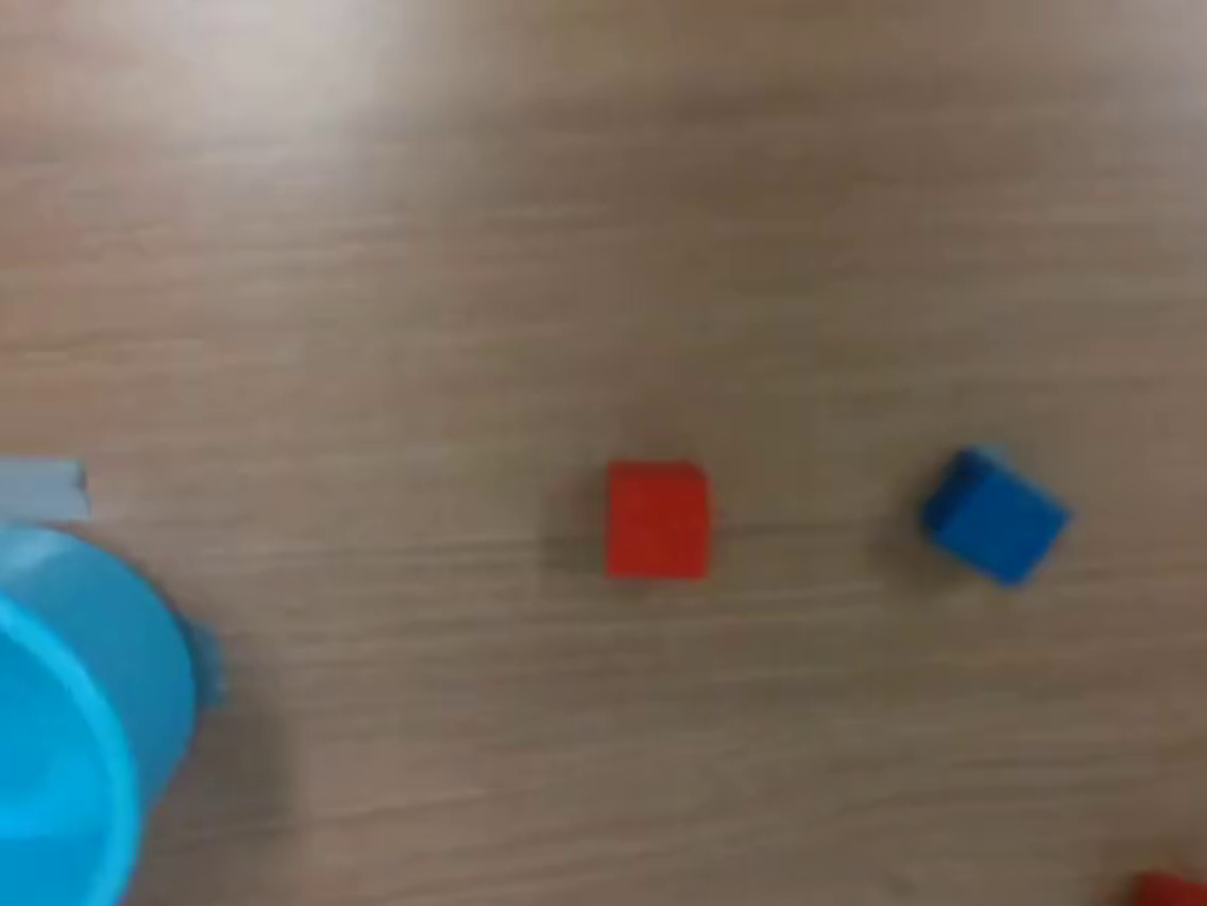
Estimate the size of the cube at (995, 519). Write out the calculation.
Real span ~ 3.2 cm
Endpoints: (942, 484), (1046, 553)
Span in the image = sqrt((1046 - 942)**2 + (553 - 484)**2) = 125 px
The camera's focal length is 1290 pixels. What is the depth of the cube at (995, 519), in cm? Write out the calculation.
Distance = focal length * real span / span in the image = 1290 * 3.2 / 125 = 33.0 cm
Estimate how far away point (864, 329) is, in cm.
34.5
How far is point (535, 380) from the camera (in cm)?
34.1
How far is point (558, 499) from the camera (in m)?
0.348
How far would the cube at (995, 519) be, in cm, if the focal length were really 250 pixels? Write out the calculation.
Distance = focal length * real span / span in the image = 250 * 3.2 / 125 = 6.4 cm
